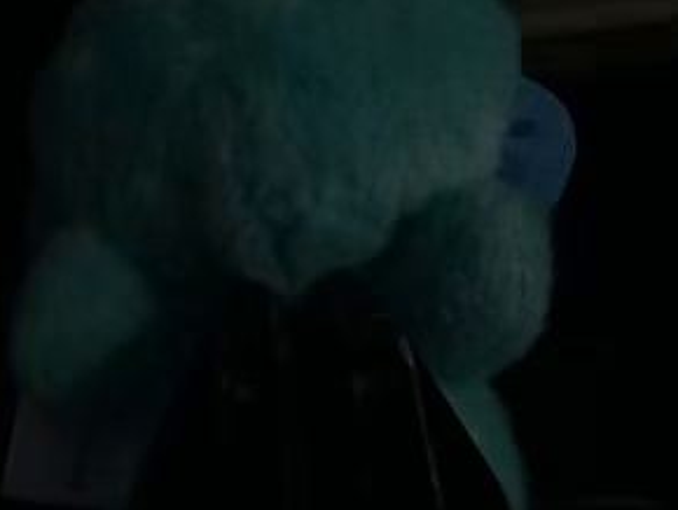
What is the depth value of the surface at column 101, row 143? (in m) 0.114 meters
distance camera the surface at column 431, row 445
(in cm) 8.1 centimeters
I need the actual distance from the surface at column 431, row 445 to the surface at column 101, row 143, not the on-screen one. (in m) 0.058 meters
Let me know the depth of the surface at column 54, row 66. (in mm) 123 millimeters
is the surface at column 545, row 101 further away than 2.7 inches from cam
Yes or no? yes
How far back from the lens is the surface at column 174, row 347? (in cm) 11.6 centimeters
